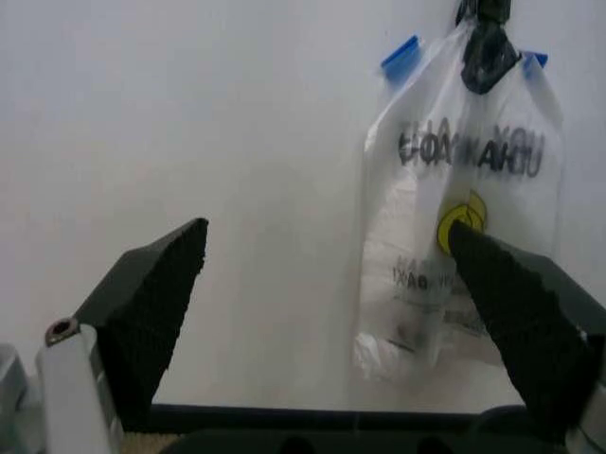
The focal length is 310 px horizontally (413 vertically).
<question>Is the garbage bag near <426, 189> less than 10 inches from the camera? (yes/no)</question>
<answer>no</answer>
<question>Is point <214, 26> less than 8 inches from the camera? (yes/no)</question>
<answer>no</answer>
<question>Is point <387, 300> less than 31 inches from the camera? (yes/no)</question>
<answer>yes</answer>
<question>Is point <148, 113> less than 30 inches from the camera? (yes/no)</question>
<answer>yes</answer>
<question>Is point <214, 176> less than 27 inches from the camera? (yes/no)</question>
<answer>yes</answer>
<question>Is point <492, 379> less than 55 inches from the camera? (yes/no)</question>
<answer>yes</answer>
